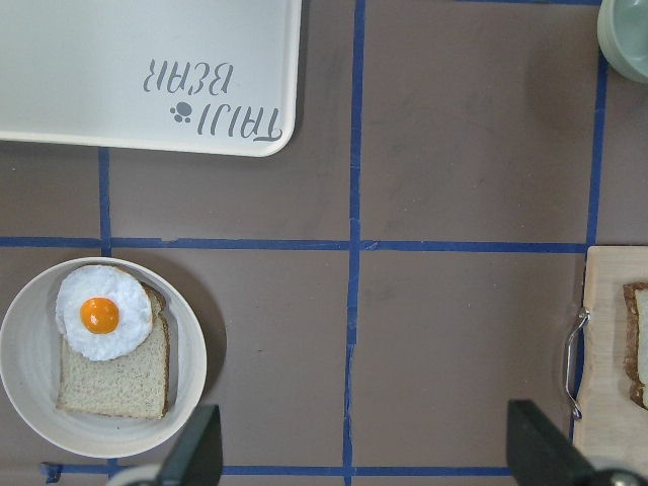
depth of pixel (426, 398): 47.9 centimeters
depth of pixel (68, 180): 45.2 centimeters
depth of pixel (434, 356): 47.4 centimeters
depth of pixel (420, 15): 43.9 centimeters
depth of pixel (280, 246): 46.1 centimeters
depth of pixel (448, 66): 44.4 centimeters
